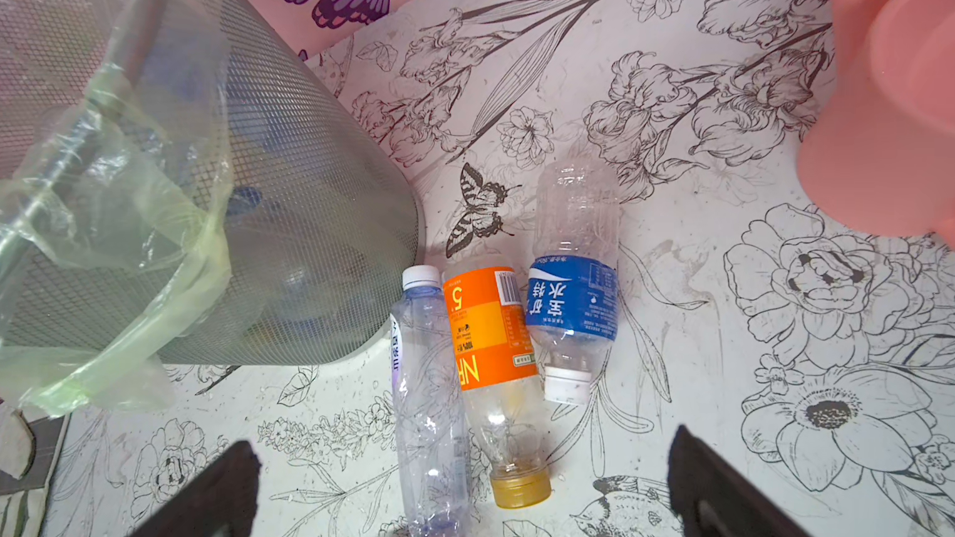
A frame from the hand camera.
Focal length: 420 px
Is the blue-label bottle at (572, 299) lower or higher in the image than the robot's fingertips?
In the image, the blue-label bottle at (572, 299) appears higher than the robot's fingertips.

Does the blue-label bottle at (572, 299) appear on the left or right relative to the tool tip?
Relative to my fingers, the blue-label bottle at (572, 299) is on my right.

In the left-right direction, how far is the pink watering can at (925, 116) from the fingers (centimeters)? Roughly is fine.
Lining my fingers up with the pink watering can at (925, 116) takes a sideways move of 21 centimeters right.

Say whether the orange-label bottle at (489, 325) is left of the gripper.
Nope.

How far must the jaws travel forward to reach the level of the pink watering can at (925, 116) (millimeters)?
The approach depth from the fingertips to the pink watering can at (925, 116) is about 133 millimeters.

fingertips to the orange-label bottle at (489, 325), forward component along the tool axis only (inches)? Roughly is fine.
Along where the gripper points, the separation between its tips and the orange-label bottle at (489, 325) is 7 inches.

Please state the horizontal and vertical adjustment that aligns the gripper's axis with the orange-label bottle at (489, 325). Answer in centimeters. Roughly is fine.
In the gripper's own frame, pointing the fingers straight at the orange-label bottle at (489, 325) calls for a shift of 2 centimeters right and 11 centimeters down.

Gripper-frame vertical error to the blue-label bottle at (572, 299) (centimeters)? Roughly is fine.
In the gripper's own frame, the vertical correction needed to align with the blue-label bottle at (572, 299) is 8 centimeters down.

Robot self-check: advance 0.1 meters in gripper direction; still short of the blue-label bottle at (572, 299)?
Yep.

